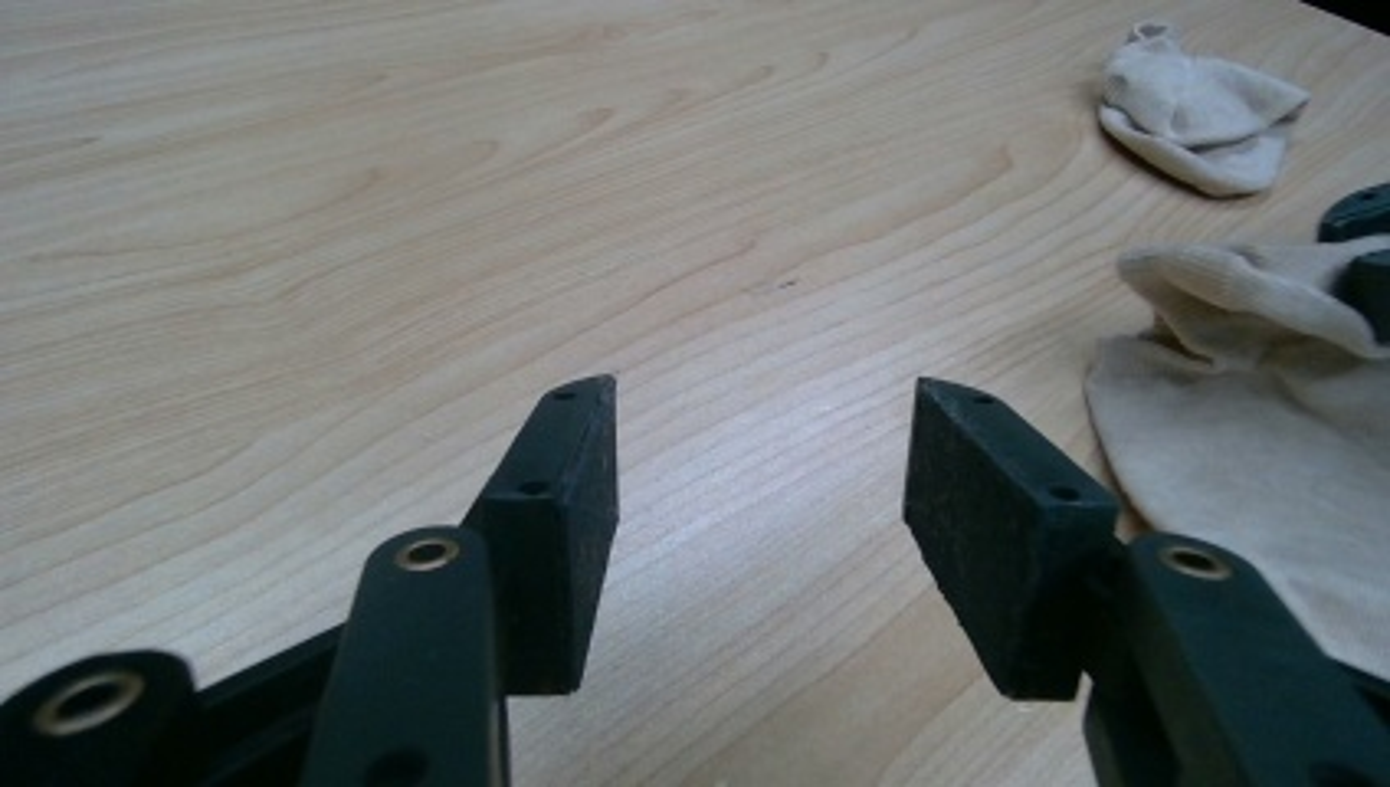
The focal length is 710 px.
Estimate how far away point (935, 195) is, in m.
0.271
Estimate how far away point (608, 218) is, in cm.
24.3
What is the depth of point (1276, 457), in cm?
19.4
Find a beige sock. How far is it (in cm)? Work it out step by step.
Location: (1198, 113)
Endpoints: (1107, 72), (1279, 153)
Size in the image = sqrt((1279 - 1107)^2 + (153 - 72)^2) = 190 px
Actual size: about 7.9 cm
Depth = focal length * actual size / size in the image = 710 * 7.9 / 190 = 29.5 cm
